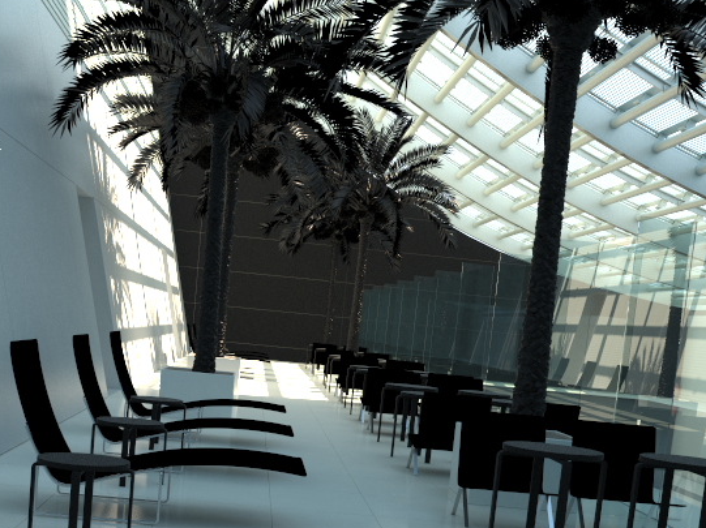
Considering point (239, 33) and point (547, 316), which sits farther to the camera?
point (239, 33)

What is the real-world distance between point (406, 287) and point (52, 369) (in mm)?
14580

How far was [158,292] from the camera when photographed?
3034 centimetres

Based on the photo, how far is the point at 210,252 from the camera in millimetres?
16050

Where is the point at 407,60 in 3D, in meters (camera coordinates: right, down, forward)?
(0.43, -1.59, 9.58)

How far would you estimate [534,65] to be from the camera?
869 inches

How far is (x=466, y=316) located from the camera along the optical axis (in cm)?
1861

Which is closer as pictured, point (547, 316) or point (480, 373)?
point (547, 316)

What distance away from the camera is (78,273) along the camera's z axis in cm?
1670

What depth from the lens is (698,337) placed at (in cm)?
976

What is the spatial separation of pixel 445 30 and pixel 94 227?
764 cm

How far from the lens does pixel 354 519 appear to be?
853cm

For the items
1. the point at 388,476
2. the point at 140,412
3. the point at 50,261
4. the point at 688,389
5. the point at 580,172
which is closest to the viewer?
the point at 688,389

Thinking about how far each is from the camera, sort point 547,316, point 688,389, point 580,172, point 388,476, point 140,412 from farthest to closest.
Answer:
point 580,172, point 140,412, point 388,476, point 547,316, point 688,389

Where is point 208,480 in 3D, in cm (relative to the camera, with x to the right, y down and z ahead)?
(-128, 189, 983)

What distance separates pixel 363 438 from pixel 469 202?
22831mm

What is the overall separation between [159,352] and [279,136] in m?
10.9

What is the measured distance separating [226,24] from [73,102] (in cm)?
225

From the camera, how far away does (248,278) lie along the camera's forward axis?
4067 centimetres

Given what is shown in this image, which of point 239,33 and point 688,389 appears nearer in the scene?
point 688,389

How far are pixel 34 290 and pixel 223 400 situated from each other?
2497mm

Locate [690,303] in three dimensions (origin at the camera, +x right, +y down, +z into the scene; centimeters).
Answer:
(293, 35, 1005)

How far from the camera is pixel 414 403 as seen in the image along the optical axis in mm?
14465
